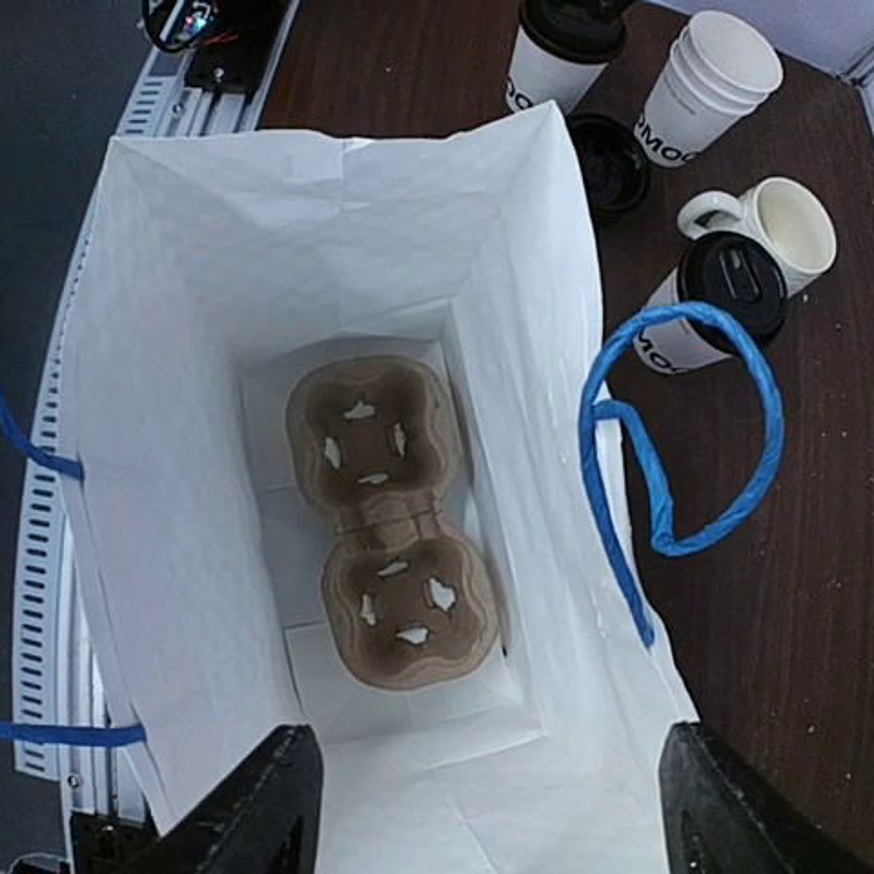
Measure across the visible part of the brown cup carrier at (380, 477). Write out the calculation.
Physical size ~ 22.0 cm
Edge pixels: (355, 357), (426, 686)
Size in the image = sqrt((426 - 355)**2 + (686 - 357)**2) = 337 px
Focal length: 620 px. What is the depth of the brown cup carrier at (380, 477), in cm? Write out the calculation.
Distance = focal length * physical size / size in the image = 620 * 22.0 / 337 = 40.5 cm
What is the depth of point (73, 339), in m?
0.149
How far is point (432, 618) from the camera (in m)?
0.419
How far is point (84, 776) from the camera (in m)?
0.342
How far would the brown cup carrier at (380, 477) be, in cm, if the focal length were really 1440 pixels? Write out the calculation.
Distance = focal length * physical size / size in the image = 1440 * 22.0 / 337 = 94.0 cm
